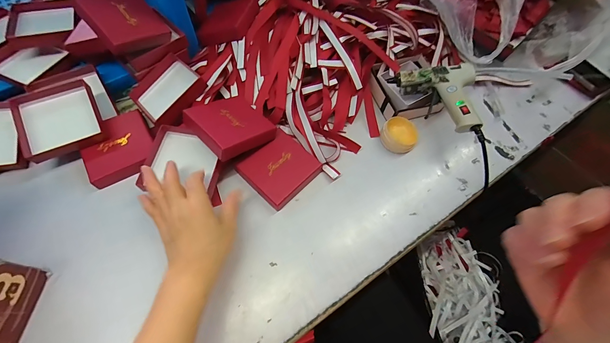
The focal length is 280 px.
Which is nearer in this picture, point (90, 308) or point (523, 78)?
point (90, 308)

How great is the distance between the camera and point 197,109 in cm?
39.0

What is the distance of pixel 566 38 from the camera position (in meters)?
0.493

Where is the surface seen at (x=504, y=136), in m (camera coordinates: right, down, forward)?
(0.334, -0.058, 0.475)

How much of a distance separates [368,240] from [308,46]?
31.3cm

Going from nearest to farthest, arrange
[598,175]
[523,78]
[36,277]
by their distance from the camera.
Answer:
[36,277] → [523,78] → [598,175]

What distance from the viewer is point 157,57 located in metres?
0.432

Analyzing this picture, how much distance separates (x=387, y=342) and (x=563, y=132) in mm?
795

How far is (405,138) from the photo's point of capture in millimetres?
437

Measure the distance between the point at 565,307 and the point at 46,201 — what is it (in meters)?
0.536

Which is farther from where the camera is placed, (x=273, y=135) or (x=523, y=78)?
(x=523, y=78)

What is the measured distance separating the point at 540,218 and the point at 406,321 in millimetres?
392

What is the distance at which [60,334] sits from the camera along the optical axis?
324 millimetres

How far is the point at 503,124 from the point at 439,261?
432mm

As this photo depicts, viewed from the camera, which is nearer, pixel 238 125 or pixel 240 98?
pixel 238 125

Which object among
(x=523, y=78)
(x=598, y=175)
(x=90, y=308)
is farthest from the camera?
(x=598, y=175)

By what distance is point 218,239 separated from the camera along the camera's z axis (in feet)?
0.988

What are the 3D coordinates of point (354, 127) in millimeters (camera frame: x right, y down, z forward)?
(80, -71, 460)

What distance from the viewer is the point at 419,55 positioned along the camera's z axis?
0.493 metres

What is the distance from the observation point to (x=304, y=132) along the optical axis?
0.415 metres

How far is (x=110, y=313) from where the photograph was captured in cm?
36.2

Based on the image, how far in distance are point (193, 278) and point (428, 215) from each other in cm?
30.9

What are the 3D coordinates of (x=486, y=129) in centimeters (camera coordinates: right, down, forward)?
(31.4, -7.4, 49.0)
